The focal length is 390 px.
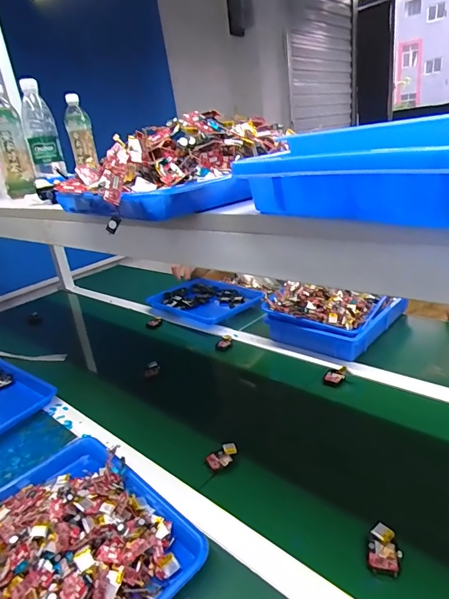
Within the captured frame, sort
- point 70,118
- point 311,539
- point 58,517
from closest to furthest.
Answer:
point 58,517 < point 311,539 < point 70,118

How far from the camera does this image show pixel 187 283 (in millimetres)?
1333

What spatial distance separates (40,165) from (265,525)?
791 mm

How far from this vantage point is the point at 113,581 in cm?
43.3

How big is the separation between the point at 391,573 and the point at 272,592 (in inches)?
5.35

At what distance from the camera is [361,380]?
75.3cm

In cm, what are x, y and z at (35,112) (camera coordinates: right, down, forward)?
(-37.7, -37.2, 77.5)

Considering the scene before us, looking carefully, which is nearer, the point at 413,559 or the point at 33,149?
the point at 413,559

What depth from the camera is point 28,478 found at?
0.615 metres

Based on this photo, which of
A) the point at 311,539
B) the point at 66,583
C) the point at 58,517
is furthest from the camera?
the point at 311,539

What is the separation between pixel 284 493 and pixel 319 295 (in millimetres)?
479

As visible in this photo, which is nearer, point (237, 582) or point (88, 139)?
point (237, 582)

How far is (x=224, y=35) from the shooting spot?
236.8cm

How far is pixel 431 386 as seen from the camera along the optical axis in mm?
723

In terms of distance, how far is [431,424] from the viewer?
0.674m

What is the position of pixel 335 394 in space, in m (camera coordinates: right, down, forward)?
(0.216, 0.184, 0.756)

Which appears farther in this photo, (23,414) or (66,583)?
(23,414)

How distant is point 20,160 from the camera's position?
757 millimetres

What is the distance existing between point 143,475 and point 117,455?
2.03 inches

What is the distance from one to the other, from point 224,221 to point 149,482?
0.440 metres

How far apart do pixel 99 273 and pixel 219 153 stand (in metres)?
1.637

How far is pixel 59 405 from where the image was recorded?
0.811 m

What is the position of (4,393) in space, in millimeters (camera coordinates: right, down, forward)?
(-513, 219, 907)
